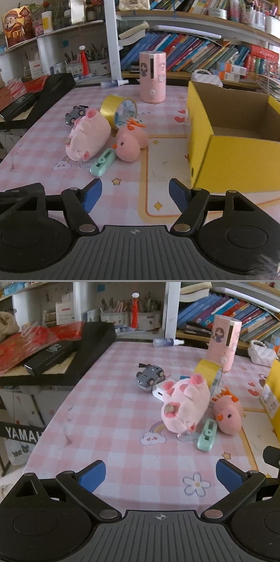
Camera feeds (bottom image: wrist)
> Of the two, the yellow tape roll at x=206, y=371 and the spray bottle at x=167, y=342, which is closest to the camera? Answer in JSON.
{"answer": "yellow tape roll"}
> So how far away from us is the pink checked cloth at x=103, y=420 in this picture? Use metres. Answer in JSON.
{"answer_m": 0.313}
